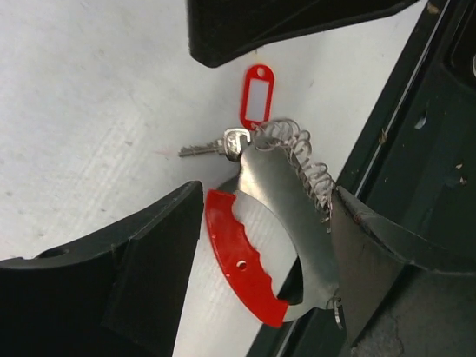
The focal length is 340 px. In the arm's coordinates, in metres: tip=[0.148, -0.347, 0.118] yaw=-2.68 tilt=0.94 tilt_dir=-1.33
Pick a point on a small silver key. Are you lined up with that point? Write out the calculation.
Small silver key: pixel (236, 139)
Going straight down, the gripper lands at: (230, 178)
Offset right in the picture: about 0.004 m
Offset up in the picture: about 0.028 m
Picture right, in the arm's axes = (cos(yaw), sin(yaw)) = (cos(-2.68), sin(-2.68)) = (-0.895, -0.445)
Picture up, in the arm's axes = (-sin(yaw), cos(yaw)) = (0.445, -0.895)
Move = offset right * picture right + offset up * picture up = 0.004 * (-0.895, -0.445) + 0.028 * (0.445, -0.895) = (0.009, -0.027) m
Target = tip + move = (0.148, -0.347) + (0.009, -0.027) = (0.157, -0.374) m
Distance to move = sqrt(0.009^2 + (-0.027)^2) = 0.028 m
Lined up (within 0.02 m)? 0.028 >= 0.02, so no
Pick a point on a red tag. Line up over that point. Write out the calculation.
Red tag: pixel (257, 88)
Going straight down, the gripper lands at: (230, 178)
Offset right in the picture: about 0.019 m
Offset up in the picture: about 0.065 m
Picture right, in the arm's axes = (cos(yaw), sin(yaw)) = (cos(-2.68), sin(-2.68)) = (-0.895, -0.445)
Picture up, in the arm's axes = (-sin(yaw), cos(yaw)) = (0.445, -0.895)
Move = offset right * picture right + offset up * picture up = 0.019 * (-0.895, -0.445) + 0.065 * (0.445, -0.895) = (0.012, -0.067) m
Target = tip + move = (0.148, -0.347) + (0.012, -0.067) = (0.160, -0.414) m
Distance to move = sqrt(0.012^2 + (-0.067)^2) = 0.068 m
Lined up before moving (within 0.02 m)? 0.068 >= 0.02, so no
